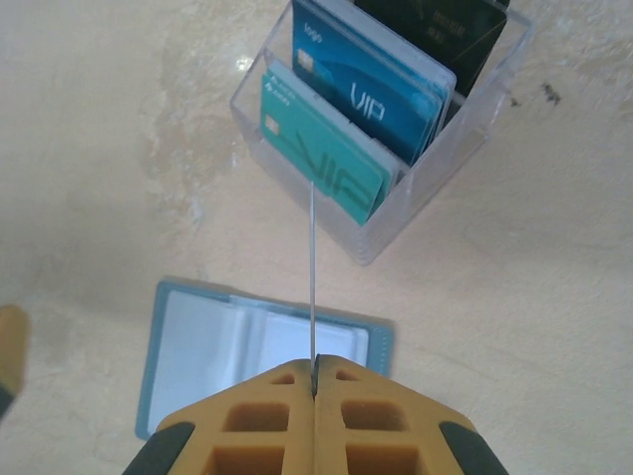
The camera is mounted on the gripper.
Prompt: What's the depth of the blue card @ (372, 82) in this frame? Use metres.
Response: 0.169

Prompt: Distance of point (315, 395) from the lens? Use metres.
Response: 0.073

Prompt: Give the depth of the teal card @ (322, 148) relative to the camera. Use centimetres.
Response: 19.0

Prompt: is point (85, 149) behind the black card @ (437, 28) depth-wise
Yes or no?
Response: yes

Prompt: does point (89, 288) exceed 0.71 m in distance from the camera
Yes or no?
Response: no

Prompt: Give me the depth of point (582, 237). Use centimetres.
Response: 18.1

